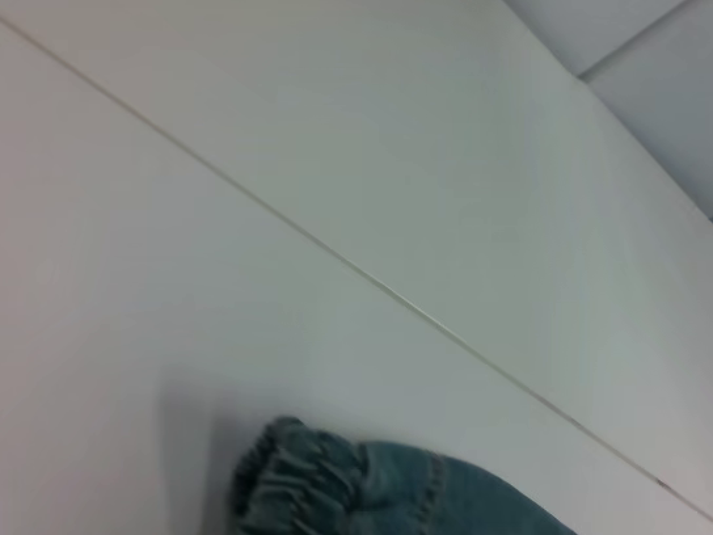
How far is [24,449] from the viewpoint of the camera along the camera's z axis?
0.239m

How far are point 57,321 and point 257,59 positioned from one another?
0.234m

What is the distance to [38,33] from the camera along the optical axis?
334 mm

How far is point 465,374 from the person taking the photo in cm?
45.5

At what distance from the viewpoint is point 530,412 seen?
490mm

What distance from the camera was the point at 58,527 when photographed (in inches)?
9.23

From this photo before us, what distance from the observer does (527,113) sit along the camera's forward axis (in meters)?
0.795

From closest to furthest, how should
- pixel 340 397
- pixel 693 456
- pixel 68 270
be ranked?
pixel 68 270
pixel 340 397
pixel 693 456

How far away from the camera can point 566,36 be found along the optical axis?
929 millimetres

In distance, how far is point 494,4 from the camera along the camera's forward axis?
90.5 cm

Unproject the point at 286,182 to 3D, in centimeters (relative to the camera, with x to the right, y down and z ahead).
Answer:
(-3.6, -4.4, 41.5)

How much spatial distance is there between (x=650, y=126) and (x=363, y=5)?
571mm

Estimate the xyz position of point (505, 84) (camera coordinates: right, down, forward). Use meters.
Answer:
(0.145, -0.178, 0.785)

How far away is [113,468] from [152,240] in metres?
0.100

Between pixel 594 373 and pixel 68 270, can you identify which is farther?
pixel 594 373

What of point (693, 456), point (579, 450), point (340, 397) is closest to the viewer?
point (340, 397)

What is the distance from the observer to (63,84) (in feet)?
1.082

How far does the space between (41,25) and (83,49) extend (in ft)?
0.063

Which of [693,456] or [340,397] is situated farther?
[693,456]

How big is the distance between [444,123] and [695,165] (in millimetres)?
636

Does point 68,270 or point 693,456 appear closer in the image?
point 68,270

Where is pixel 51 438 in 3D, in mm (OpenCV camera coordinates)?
(-94, 53, 248)

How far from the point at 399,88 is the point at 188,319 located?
12.79 inches
